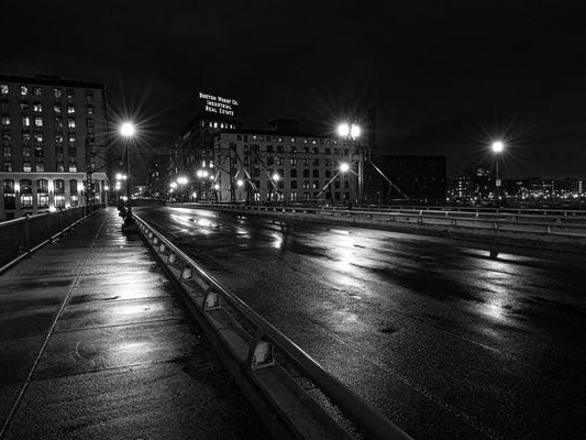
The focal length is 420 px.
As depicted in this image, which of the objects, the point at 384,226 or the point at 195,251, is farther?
the point at 384,226

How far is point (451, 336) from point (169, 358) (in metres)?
3.74

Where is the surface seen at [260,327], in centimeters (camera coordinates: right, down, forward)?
(-32, 103, 399)

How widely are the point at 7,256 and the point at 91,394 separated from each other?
30.3 feet

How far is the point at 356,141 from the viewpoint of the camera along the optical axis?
37671 millimetres

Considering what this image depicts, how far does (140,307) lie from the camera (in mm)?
7360

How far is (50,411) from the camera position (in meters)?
3.77

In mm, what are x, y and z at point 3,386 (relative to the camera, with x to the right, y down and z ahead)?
(-2930, 1689, 4258)

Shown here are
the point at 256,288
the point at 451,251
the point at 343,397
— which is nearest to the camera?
the point at 343,397

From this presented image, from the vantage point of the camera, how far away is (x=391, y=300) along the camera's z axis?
7.82 metres

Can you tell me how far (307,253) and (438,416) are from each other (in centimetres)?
1128

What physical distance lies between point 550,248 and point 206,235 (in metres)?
16.0

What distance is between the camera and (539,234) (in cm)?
1631

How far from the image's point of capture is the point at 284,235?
2201 centimetres

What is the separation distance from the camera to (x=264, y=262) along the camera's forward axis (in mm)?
12764

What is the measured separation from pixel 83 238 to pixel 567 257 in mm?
20771

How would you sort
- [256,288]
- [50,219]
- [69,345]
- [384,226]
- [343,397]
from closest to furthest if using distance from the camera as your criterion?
[343,397]
[69,345]
[256,288]
[50,219]
[384,226]

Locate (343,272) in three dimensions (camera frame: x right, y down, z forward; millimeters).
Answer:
(1333, 1379, 10942)

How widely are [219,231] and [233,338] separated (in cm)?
2061

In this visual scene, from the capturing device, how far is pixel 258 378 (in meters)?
3.85

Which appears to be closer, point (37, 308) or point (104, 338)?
point (104, 338)

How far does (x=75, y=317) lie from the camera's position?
676cm

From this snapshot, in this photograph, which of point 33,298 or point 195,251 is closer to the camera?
point 33,298
